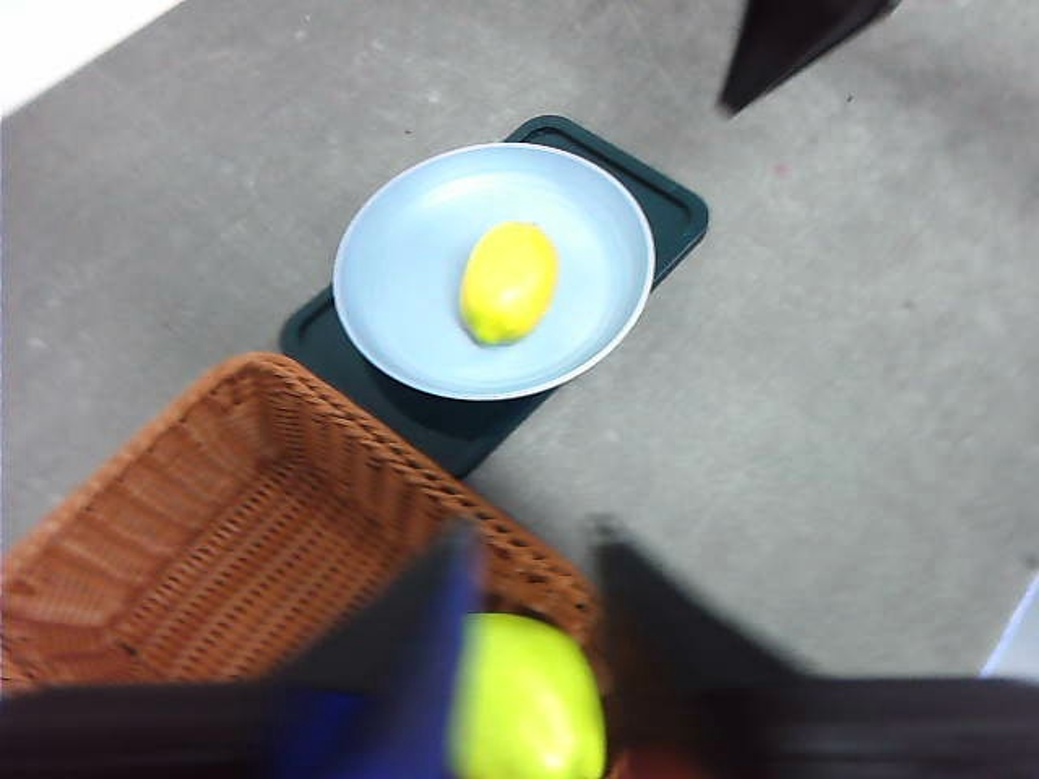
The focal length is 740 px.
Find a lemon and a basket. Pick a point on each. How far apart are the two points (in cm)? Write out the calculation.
Lemon: at (507, 281), depth ≈ 42.6 cm
Basket: at (213, 520), depth ≈ 41.6 cm
Gap in the image plane ≈ 21.4 cm
Depth gap = 42.6 - 41.6 = 1.0 cm
Straight-line distance = √(gap in the image plane² + depth gap²) = √(21.4² + 1.0²) = 21.4 cm
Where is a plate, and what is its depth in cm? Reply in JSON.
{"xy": [408, 310], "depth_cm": 48.0}
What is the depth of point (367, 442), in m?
0.375
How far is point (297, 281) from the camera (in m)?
0.509
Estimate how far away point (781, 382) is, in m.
0.441
